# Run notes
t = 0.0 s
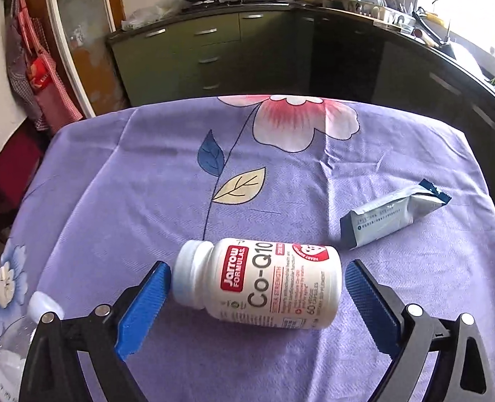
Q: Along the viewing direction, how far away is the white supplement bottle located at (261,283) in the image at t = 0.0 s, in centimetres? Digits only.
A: 9.4
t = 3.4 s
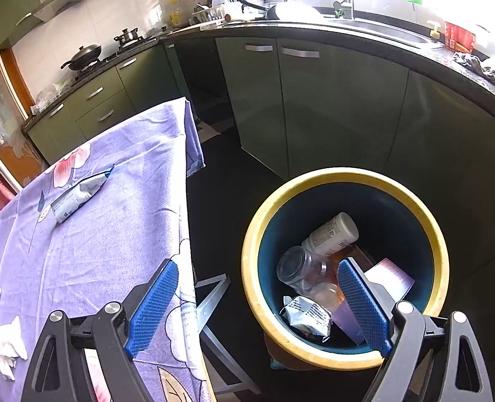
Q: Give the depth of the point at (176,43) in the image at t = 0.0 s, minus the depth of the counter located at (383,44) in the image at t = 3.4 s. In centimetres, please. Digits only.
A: 84.8
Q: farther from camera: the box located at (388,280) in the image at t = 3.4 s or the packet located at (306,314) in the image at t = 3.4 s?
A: packet
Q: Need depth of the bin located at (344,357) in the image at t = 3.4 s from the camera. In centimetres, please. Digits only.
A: 14.0
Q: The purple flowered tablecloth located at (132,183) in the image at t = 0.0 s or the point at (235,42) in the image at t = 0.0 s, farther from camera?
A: point at (235,42) in the image at t = 0.0 s
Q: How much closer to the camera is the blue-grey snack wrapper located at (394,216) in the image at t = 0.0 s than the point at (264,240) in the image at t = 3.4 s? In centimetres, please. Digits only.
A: 10.7
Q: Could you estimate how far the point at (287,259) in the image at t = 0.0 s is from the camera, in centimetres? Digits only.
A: 9.9
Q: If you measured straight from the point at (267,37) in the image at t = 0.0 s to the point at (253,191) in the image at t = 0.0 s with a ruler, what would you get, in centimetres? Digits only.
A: 155.5
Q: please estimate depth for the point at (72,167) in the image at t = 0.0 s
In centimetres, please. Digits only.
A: 22.1
